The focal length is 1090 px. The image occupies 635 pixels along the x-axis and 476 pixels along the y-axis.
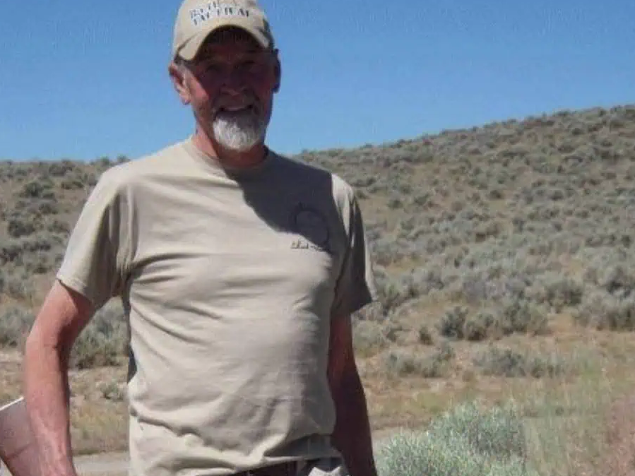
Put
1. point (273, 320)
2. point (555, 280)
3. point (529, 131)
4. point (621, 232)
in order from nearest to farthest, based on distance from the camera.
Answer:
point (273, 320) < point (555, 280) < point (621, 232) < point (529, 131)

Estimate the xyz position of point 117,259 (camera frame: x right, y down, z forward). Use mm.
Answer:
(-478, 52, 2613)

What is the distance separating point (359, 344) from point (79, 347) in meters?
3.93

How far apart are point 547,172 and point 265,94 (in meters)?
41.8

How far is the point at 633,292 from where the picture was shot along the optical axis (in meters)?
19.0

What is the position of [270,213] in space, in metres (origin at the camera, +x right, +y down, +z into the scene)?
(-0.11, -0.06, 2.68)

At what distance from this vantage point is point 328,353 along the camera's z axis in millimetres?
2831

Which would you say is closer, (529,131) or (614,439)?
(614,439)

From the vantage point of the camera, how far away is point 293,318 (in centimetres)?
259

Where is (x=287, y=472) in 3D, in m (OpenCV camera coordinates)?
(-0.07, 0.55, 2.55)

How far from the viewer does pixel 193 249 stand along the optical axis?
2567 mm

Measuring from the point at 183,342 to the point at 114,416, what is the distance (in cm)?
952

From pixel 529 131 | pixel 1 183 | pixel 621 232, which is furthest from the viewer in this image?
pixel 529 131

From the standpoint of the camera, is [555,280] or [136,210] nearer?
[136,210]

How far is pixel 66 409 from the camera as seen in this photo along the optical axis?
8.39 ft

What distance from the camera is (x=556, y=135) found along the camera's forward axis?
49861 millimetres

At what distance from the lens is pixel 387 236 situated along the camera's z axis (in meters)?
31.3

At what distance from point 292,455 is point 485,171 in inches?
1656

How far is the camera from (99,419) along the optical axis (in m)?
11.5

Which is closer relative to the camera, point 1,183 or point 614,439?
point 614,439

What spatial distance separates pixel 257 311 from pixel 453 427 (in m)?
4.61

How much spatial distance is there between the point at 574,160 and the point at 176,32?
43171 mm

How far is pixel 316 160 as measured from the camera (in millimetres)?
50360
